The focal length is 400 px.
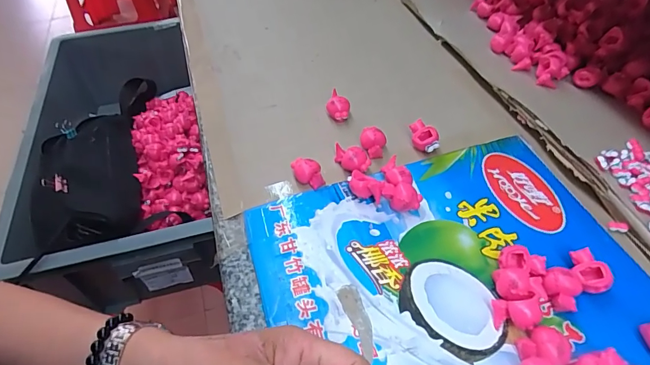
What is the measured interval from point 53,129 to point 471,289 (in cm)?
56.6

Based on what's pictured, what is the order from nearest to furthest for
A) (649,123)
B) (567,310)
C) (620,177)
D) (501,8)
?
1. (567,310)
2. (620,177)
3. (649,123)
4. (501,8)

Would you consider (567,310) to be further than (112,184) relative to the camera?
No

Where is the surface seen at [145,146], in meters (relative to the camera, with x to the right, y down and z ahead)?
(-0.265, -0.053, 0.575)

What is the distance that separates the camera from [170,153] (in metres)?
0.578

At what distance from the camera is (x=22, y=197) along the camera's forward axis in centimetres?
47.5

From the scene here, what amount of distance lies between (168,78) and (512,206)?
68.3 cm

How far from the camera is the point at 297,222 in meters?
0.365

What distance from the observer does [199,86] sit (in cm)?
50.0

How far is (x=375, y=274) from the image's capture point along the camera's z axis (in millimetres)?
336

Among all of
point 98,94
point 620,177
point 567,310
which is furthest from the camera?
point 98,94

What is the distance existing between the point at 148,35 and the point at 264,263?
60.6 cm

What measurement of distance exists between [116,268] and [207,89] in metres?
0.243

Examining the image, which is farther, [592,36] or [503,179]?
[592,36]

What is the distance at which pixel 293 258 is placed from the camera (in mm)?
343

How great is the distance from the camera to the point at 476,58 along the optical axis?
0.497m

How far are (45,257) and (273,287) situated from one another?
0.974ft

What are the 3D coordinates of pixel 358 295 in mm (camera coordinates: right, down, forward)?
(25, 89, 324)

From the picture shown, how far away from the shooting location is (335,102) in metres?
0.434

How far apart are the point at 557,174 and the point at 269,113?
304 mm

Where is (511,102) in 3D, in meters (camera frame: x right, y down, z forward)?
(0.203, -0.088, 0.450)

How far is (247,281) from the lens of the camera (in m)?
0.341

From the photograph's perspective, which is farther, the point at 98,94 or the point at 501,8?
the point at 98,94
